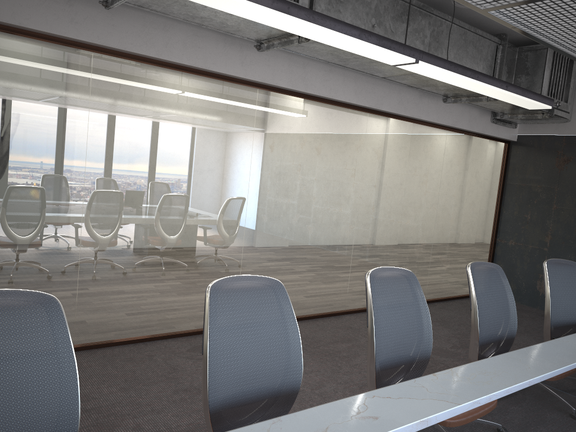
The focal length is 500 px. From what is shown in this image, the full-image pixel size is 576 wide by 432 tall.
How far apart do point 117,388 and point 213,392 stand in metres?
1.89

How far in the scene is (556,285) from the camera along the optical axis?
379 cm

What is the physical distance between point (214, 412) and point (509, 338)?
226 centimetres

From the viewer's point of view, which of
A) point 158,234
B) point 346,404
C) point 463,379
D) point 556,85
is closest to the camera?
point 346,404

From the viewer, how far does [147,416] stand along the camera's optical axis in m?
3.18

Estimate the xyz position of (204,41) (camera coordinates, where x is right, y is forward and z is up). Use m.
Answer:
(-0.72, 4.28, 1.50)

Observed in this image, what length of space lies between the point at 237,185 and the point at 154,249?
3.26 ft

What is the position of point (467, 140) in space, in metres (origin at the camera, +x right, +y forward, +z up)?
(2.53, 7.05, 1.07)

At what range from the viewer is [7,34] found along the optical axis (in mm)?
3502

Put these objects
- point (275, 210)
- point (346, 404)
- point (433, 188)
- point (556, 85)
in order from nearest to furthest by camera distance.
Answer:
point (346, 404), point (275, 210), point (556, 85), point (433, 188)

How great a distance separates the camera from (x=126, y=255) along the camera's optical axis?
167 inches

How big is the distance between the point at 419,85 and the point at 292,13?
297 cm

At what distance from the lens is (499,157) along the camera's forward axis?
7.64m

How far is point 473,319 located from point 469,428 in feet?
4.36

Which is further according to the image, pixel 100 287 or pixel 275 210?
pixel 275 210

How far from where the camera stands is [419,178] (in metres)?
6.51

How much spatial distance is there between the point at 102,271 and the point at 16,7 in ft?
6.73

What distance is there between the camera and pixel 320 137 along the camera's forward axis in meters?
5.38

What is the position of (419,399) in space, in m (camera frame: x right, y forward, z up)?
(0.55, 2.09, -0.77)

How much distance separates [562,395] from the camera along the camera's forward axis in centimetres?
229

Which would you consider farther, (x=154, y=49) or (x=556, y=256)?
(x=556, y=256)

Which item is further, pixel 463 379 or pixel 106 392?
pixel 106 392

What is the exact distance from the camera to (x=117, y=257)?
420 centimetres
